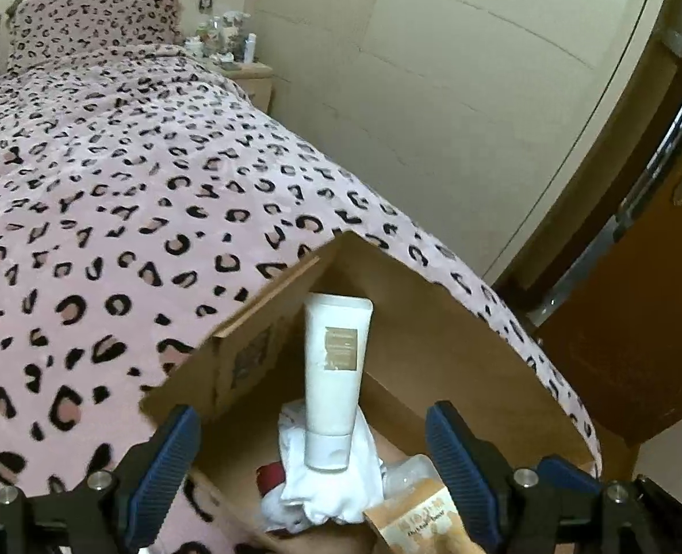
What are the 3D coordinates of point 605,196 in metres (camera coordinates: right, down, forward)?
(0.956, -0.313, 0.985)

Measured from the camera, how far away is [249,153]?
0.562 metres

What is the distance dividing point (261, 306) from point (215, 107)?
0.706 m

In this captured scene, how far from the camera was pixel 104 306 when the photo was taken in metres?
0.289

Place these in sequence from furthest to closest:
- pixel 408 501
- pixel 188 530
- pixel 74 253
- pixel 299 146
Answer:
pixel 299 146 → pixel 74 253 → pixel 188 530 → pixel 408 501

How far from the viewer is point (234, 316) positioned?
0.139 m

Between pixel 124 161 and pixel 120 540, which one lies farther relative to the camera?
pixel 124 161

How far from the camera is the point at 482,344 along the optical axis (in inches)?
7.79

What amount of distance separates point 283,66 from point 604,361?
1740 millimetres

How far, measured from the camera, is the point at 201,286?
0.339 metres

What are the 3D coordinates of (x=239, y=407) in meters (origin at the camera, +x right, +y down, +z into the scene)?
(-0.080, 0.103, 0.257)

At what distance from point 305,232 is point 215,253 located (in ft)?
0.387

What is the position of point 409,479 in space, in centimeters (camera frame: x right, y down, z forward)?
(4.8, 13.4, 20.5)

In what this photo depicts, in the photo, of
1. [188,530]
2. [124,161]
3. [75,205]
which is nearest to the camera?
[188,530]

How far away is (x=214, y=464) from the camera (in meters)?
0.225

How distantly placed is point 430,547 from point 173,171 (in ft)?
1.803

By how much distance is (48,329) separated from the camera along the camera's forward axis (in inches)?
9.93

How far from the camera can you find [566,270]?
125.3cm

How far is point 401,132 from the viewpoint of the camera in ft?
3.612

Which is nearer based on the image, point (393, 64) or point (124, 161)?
point (124, 161)

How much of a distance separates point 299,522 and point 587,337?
1.138 metres

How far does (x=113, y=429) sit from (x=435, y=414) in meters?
0.253

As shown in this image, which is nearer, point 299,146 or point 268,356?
point 268,356
